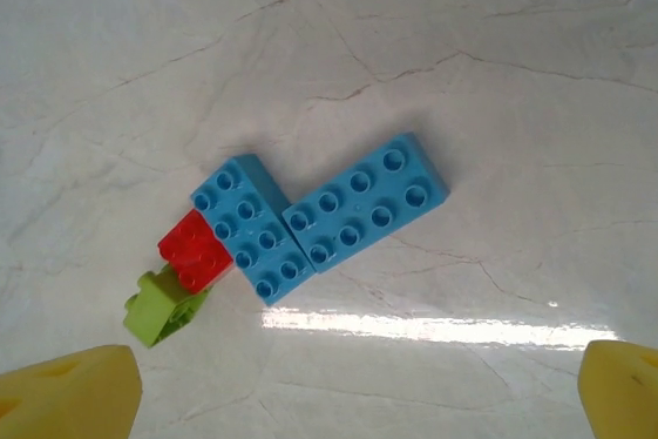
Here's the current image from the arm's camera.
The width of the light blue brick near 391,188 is 1 inch.
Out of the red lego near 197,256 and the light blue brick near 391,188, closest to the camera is the light blue brick.
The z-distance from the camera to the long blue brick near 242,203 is 8 inches.
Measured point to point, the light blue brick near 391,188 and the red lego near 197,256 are 4 inches apart.
